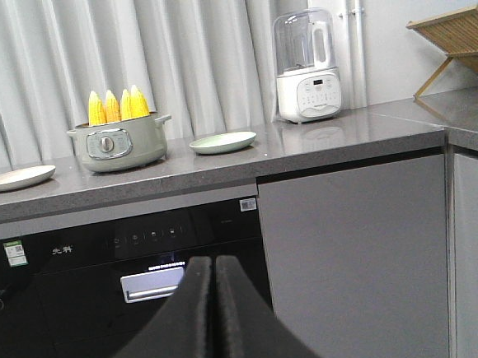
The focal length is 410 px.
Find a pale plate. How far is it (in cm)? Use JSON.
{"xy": [217, 147], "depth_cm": 110.9}
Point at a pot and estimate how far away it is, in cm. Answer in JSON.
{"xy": [124, 144], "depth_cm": 106.7}
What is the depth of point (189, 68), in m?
1.553
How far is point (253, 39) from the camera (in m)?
1.527
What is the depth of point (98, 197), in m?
0.986
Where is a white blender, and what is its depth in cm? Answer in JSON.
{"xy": [308, 84], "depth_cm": 135.2}
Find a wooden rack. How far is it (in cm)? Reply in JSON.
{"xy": [451, 30], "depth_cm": 129.4}
